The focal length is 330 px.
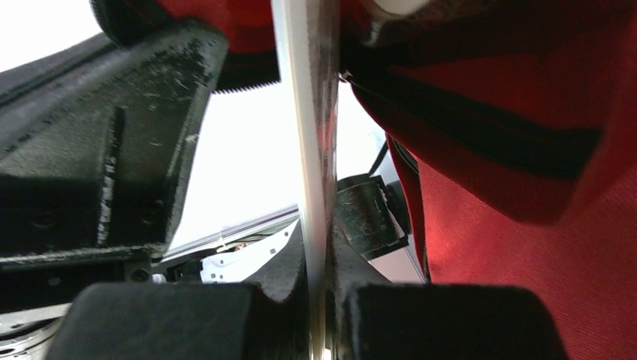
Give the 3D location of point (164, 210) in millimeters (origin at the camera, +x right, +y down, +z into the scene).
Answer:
(-60, 10, 124)

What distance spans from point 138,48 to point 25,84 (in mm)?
35

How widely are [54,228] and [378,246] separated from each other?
0.855 ft

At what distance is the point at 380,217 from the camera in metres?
0.324

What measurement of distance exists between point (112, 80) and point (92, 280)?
79 millimetres

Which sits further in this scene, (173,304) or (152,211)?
(152,211)

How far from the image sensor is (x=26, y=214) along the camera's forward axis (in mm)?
102

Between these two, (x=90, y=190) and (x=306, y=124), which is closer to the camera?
(x=306, y=124)

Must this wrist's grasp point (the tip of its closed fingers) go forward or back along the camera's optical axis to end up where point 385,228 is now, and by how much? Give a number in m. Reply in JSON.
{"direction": "forward", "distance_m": 0.173}

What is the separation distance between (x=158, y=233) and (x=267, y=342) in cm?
10.0

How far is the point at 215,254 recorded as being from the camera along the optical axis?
0.430 metres

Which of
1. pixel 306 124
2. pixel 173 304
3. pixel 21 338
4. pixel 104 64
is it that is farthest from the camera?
pixel 21 338

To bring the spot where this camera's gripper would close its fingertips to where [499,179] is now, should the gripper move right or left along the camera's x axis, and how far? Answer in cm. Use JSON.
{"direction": "right", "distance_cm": 5.9}

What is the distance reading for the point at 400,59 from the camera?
4.98 inches

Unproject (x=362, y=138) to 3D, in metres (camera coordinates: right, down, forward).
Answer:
(0.086, -0.095, 0.684)

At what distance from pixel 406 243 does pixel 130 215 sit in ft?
0.935

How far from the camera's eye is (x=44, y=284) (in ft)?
0.365

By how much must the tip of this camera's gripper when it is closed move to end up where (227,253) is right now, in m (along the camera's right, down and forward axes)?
(-0.120, 0.072, 0.269)

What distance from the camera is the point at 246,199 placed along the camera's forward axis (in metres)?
0.688

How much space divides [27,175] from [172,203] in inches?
1.63

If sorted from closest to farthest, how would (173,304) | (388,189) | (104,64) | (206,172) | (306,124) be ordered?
(173,304) < (306,124) < (104,64) < (388,189) < (206,172)

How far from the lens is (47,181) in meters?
0.099

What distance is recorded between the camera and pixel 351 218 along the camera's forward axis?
0.325 meters

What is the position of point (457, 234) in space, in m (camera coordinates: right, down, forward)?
(0.069, 0.026, 0.165)

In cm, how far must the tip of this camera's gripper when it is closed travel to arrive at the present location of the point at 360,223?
17.8

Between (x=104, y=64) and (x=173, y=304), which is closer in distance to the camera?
(x=173, y=304)

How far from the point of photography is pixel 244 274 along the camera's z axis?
0.399 metres
